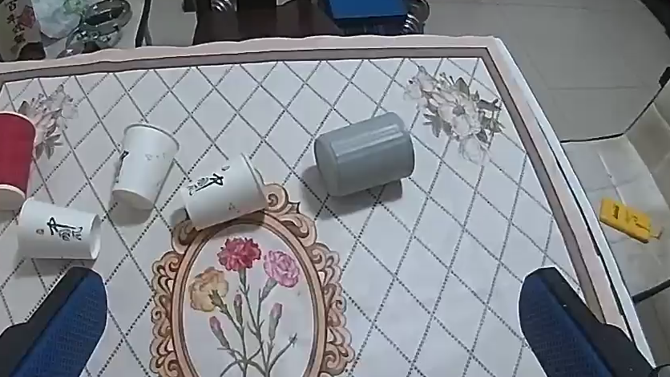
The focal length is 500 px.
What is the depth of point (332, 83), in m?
0.747
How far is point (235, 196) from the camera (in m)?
0.545
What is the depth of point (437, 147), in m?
0.677
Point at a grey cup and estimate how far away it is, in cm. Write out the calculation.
Position in the image: (363, 154)
Edges: (354, 124), (375, 185)
Size in pixels = √((375 − 354)² + (185 − 124)²) = 65 px
Real size ≈ 7.7 cm
Distance = focal length × real size / size in pixels = 500 × 7.7 / 65 = 59.2 cm
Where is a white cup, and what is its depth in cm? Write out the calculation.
Position in the image: (149, 151)
Edges: (128, 205), (155, 126)
Size in pixels = √((155 − 128)² + (205 − 126)²) = 83 px
Real size ≈ 10.1 cm
Distance = focal length × real size / size in pixels = 500 × 10.1 / 83 = 60.8 cm
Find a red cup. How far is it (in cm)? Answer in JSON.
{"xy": [6, 136], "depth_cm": 56.4}
